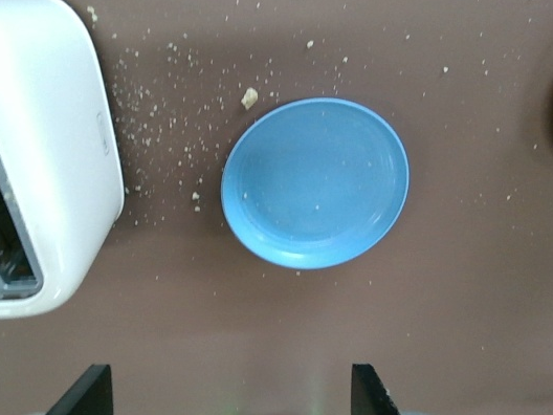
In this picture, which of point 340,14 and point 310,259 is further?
point 310,259

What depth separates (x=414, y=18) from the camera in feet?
1.239

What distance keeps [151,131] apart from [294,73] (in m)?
0.152

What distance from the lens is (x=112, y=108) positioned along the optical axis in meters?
0.389

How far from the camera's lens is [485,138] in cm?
44.3

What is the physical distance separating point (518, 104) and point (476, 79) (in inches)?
2.30

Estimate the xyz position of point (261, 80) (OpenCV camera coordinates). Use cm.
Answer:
(-1.5, -12.1, 39.1)

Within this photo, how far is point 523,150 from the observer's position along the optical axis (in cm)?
45.4

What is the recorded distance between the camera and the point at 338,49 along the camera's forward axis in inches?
15.14

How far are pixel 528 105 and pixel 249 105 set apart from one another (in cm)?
28.7

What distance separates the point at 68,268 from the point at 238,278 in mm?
242

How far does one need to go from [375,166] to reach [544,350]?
44.7 centimetres

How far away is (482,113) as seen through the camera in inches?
16.89

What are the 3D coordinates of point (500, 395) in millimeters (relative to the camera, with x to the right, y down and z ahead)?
(373, 314, 679)

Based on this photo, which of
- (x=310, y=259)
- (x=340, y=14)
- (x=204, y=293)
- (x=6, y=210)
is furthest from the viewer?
(x=204, y=293)

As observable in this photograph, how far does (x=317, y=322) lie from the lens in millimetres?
556

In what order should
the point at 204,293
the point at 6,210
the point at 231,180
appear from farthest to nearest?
the point at 204,293
the point at 231,180
the point at 6,210

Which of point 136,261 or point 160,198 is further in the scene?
point 136,261

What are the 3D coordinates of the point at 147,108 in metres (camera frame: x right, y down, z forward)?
(-0.126, -0.096, 0.392)

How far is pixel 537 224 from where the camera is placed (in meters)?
0.507

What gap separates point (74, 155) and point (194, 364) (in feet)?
1.272

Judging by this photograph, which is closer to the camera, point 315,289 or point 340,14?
point 340,14

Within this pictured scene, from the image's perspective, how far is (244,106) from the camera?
40.1 cm
